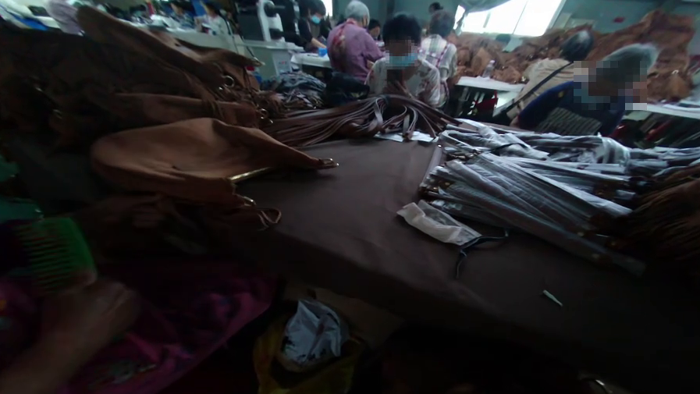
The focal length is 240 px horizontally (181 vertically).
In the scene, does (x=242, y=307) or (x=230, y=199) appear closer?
(x=230, y=199)

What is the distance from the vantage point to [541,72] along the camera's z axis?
177.0 cm

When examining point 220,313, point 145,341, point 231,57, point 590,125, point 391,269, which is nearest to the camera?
point 391,269

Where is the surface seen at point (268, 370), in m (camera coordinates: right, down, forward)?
(-0.210, 0.582, 0.568)

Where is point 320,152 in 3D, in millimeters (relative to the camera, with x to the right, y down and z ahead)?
(-76, -163, 747)

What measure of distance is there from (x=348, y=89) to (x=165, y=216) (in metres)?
0.995

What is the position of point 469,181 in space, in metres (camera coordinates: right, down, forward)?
(0.258, -0.045, 0.505)

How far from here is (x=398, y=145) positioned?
790 millimetres

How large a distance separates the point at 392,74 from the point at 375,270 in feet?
4.472

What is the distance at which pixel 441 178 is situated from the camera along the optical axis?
21.19 inches

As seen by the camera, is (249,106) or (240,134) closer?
(240,134)

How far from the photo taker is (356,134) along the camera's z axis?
0.825 meters

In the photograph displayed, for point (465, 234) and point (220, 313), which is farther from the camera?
point (220, 313)

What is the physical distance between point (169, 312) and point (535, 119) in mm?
1714

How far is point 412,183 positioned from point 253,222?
357 millimetres

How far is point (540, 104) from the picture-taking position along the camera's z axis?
1.253 meters

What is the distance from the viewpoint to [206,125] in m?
0.615

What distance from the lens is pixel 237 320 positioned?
52.9 centimetres

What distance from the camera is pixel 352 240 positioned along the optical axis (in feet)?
1.335

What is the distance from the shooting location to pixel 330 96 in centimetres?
118.6

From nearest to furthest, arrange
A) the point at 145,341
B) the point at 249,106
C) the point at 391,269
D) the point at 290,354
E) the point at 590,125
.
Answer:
the point at 391,269
the point at 145,341
the point at 290,354
the point at 249,106
the point at 590,125

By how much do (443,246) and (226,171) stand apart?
1.504 ft

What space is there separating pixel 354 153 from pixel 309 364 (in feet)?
2.550
